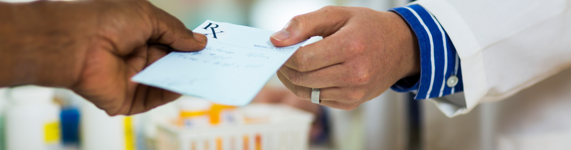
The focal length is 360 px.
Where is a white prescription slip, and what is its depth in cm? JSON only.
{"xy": [220, 64], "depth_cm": 33.2}
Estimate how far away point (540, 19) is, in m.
0.41
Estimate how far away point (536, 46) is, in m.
0.42
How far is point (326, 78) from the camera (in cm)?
37.4
